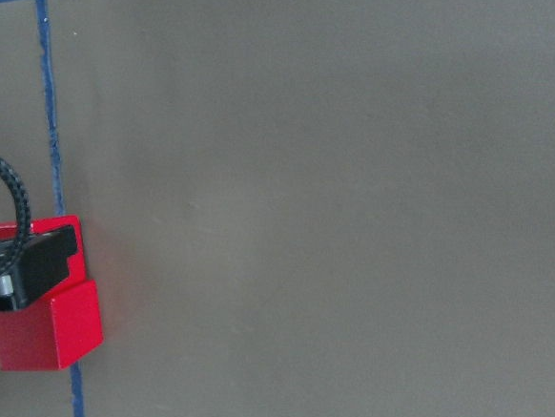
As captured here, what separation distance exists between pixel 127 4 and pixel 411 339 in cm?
30.5

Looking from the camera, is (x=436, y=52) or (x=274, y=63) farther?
(x=274, y=63)

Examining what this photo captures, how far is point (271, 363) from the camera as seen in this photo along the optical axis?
0.315m

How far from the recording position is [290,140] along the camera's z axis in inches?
11.78

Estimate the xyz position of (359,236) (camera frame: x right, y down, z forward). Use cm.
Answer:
(5.5, 1.9, 29.6)

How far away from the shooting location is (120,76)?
12.56 inches

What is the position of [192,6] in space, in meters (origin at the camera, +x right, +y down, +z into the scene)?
(-0.059, -0.140, 0.305)

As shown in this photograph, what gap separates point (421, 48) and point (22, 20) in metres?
0.291

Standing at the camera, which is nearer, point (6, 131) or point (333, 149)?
point (333, 149)

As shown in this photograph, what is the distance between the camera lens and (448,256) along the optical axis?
0.936 ft

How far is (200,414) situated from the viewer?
12.96 inches

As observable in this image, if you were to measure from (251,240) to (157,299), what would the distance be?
0.281 ft

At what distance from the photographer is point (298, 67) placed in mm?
294

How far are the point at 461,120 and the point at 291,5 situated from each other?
0.133m

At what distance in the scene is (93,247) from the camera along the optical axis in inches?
13.19

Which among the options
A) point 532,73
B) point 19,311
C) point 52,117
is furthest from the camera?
point 52,117

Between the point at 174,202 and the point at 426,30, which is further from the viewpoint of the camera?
the point at 174,202

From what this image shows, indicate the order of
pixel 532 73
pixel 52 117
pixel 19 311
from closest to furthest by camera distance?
pixel 532 73 → pixel 19 311 → pixel 52 117

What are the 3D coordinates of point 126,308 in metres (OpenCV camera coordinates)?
(-0.115, 0.076, 0.334)

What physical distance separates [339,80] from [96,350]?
27.1 centimetres

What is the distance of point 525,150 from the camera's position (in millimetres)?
271

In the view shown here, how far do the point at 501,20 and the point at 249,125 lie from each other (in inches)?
6.66

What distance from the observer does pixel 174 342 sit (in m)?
0.329
